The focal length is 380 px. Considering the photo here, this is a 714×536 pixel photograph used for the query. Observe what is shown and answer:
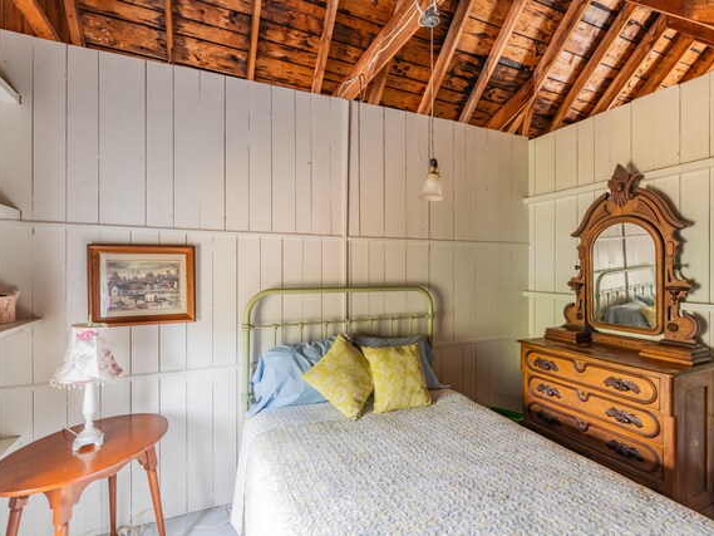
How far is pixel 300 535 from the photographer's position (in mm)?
1236

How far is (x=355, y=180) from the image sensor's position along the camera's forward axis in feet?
9.45

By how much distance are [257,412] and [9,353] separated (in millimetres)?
1353

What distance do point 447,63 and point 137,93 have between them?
2.20 m

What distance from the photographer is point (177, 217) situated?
93.3 inches

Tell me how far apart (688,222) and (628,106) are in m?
1.00

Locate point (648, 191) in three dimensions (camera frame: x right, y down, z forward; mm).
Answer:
(2004, -527, 2590)

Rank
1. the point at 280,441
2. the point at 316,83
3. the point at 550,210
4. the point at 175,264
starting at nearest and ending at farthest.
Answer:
1. the point at 280,441
2. the point at 175,264
3. the point at 316,83
4. the point at 550,210

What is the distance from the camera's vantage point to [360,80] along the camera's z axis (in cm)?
279

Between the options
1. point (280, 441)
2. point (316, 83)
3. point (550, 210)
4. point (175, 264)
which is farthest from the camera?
point (550, 210)

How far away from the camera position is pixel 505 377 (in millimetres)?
3530

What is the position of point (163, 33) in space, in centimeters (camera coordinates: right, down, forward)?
(-134, -163, 263)

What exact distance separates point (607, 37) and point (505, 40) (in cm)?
91

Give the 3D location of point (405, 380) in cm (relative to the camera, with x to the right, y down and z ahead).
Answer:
(31, 70, 235)

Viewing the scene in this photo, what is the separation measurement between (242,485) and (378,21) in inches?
129

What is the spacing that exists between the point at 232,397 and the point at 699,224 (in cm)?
323

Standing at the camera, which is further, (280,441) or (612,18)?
(612,18)

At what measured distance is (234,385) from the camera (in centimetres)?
249

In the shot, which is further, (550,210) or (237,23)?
(550,210)

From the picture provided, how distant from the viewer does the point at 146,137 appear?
7.57 feet

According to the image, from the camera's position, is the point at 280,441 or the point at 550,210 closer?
the point at 280,441

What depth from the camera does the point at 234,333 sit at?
250cm

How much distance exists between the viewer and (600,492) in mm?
1442
